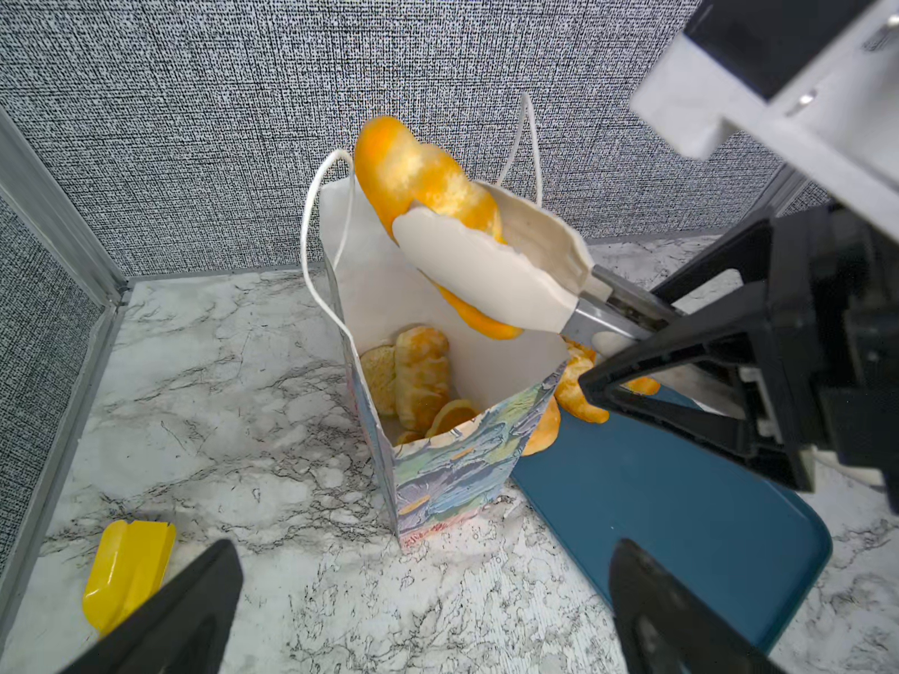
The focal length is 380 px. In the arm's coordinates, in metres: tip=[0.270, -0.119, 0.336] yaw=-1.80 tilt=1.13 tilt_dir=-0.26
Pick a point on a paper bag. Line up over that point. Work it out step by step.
Paper bag: pixel (444, 476)
Spot straight below the gripper: (394, 632)
Offset right in the image ≈ 0.030 m
Offset up in the image ≈ 0.078 m
Image right, in the arm's axes = (cos(yaw), sin(yaw)) = (cos(-1.80), sin(-1.80)) = (-0.227, -0.974)
Image up, in the arm's axes = (-sin(yaw), cos(yaw)) = (0.974, -0.227)
Move = offset right · image right + offset up · image up = 0.030 · (-0.227, -0.974) + 0.078 · (0.974, -0.227) = (0.069, -0.047) m
Goal = tip + move = (0.270, -0.119) + (0.069, -0.047) = (0.339, -0.166) m
Distance to move = √(0.069² + (-0.047)²) = 0.083 m
Lined up before the move (within 0.02 m)? 0.083 ≥ 0.02, so no
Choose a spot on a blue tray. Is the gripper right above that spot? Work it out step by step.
Blue tray: pixel (620, 481)
Spot straight below the gripper: (394, 632)
Offset right in the image ≈ 0.261 m
Offset up in the image ≈ 0.133 m
Image right, in the arm's axes = (cos(yaw), sin(yaw)) = (cos(-1.80), sin(-1.80)) = (-0.227, -0.974)
Image up, in the arm's axes = (-sin(yaw), cos(yaw)) = (0.974, -0.227)
Move = offset right · image right + offset up · image up = 0.261 · (-0.227, -0.974) + 0.133 · (0.974, -0.227) = (0.070, -0.284) m
Goal = tip + move = (0.270, -0.119) + (0.070, -0.284) = (0.340, -0.403) m
Distance to move = √(0.070² + (-0.284)²) = 0.292 m
Lined up (within 0.02 m)? 0.292 ≥ 0.02, so no
